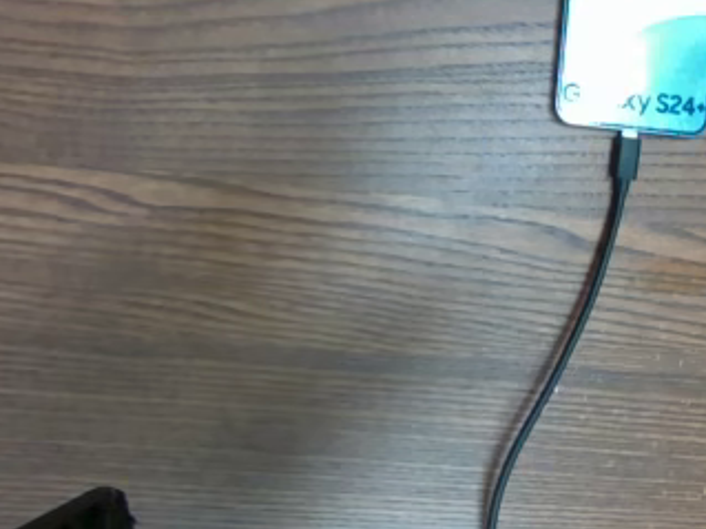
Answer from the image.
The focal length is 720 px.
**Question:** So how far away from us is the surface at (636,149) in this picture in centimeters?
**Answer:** 32.0cm

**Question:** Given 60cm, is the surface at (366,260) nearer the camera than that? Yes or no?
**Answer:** Yes

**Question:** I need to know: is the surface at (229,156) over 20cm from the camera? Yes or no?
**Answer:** Yes

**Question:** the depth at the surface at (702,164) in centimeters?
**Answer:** 32.7cm

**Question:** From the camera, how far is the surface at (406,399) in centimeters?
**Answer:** 33.8cm

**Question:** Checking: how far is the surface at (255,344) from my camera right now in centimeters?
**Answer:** 33.7cm

